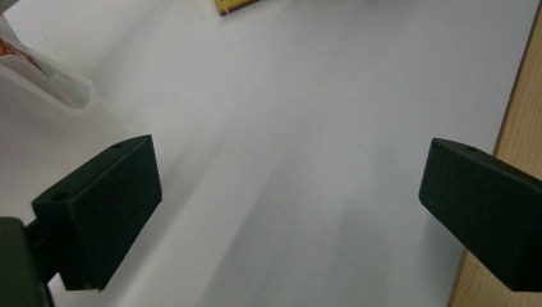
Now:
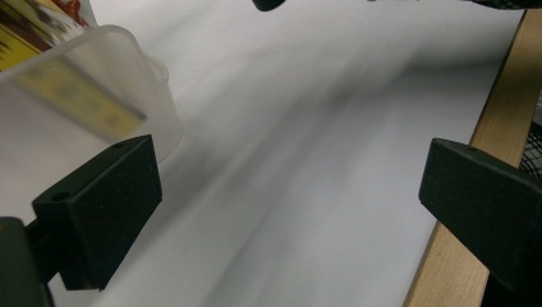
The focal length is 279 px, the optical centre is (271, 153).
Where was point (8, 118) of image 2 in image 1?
out of view
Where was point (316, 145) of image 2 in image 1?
[305, 144]
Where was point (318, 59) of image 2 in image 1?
[300, 30]
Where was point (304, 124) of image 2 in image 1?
[289, 119]
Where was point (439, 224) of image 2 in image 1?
hidden
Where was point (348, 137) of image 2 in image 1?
[344, 127]
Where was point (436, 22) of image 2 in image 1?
out of view
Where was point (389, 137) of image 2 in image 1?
[396, 118]
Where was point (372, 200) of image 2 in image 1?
[381, 208]
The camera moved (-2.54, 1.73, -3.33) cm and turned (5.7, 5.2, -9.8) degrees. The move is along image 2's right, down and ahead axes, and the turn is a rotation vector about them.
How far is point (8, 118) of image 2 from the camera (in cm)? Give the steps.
Match in image 1: out of view, so can't triangulate
Depth by eye ≈ 10.1 cm
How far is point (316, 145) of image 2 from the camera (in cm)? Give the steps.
Match in image 1: (305, 144)
Lens distortion: small
Corrected for the turn = (305, 144) rotated by (-5.7, -5.2, 9.8) degrees = (278, 175)
Parallax in x = 278 − 316 = -38 px
Pixels from centre = 278 − 271 = 7 px
Depth = (focal length × move right − pixels from centre × move ahead) ÷ parallax = (279 × (-2.54) − 7 × (-3.33)) ÷ (-38) = (-708.66 − (-23.31)) ÷ (-38) = -685.35 ÷ (-38) = 18.0 cm
